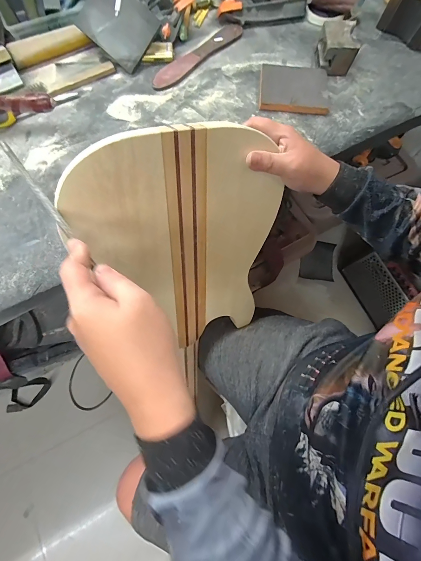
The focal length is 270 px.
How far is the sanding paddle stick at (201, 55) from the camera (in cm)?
52.5
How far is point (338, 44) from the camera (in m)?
0.47
